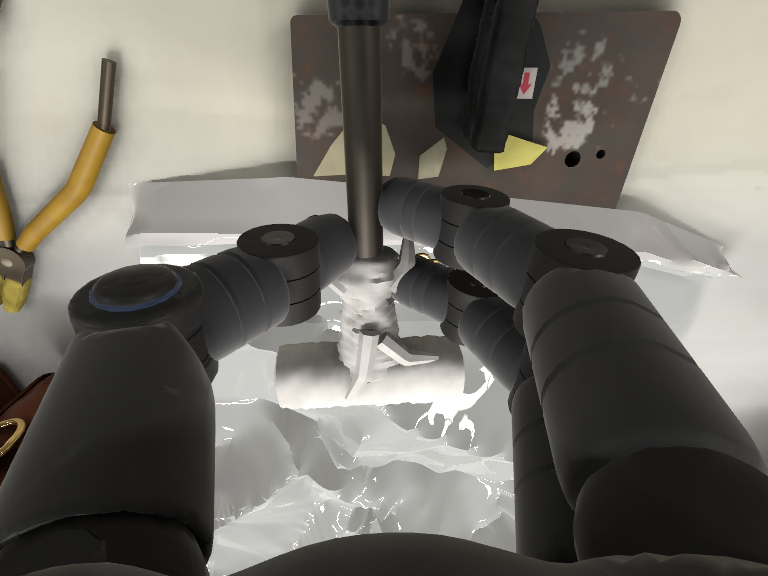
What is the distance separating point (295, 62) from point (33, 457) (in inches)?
7.05

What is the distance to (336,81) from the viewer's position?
7.41 inches

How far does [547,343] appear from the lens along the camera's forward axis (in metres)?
0.07

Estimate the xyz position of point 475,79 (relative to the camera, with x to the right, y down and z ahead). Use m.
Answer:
(0.040, -0.091, 0.178)

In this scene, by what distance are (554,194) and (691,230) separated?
0.336ft

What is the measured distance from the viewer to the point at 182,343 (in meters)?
0.08

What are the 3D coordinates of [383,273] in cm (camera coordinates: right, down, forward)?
(0.0, -0.5, 14.6)

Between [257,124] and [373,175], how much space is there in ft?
0.35

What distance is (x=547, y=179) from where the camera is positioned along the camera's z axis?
0.713 ft

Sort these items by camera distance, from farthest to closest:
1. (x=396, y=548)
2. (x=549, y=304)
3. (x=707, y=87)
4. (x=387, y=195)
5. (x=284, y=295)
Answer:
(x=707, y=87)
(x=387, y=195)
(x=284, y=295)
(x=549, y=304)
(x=396, y=548)

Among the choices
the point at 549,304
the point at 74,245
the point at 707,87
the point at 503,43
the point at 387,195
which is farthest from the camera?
the point at 74,245

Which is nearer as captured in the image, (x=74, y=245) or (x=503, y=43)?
(x=503, y=43)

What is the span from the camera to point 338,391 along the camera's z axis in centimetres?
16.8

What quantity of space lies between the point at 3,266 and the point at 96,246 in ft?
0.17

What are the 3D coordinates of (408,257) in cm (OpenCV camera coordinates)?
(0.9, -1.1, 14.9)

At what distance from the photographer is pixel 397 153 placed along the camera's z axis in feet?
0.68

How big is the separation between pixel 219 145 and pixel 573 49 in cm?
17.8

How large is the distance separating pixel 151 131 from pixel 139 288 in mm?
159

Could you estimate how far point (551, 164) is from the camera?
0.21 metres

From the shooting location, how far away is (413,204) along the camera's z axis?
130 millimetres

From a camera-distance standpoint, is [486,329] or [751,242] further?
[751,242]

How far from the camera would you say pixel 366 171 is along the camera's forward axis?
5.14 inches

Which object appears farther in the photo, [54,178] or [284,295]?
[54,178]
